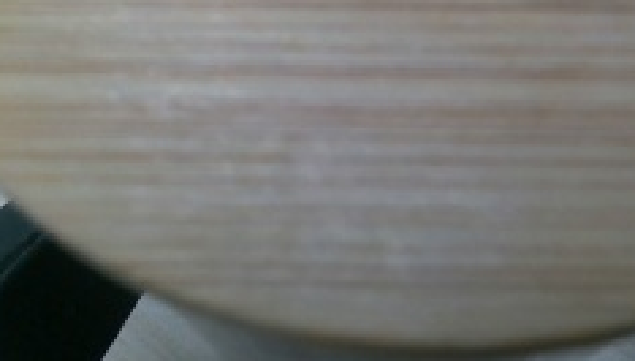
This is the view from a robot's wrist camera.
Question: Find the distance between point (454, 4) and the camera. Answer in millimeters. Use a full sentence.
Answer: The distance from the camera to point (454, 4) is 33 millimeters.

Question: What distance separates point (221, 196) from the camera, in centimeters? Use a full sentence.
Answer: The z-distance from the camera to point (221, 196) is 2.9 centimeters.

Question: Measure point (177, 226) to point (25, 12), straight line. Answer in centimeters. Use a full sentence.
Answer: The distance separating point (177, 226) and point (25, 12) is roughly 1.8 centimeters.

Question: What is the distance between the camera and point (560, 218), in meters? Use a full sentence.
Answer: The depth of point (560, 218) is 0.026 meters.

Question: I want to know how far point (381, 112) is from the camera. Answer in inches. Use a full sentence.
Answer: Point (381, 112) sits 1.2 inches from the camera.

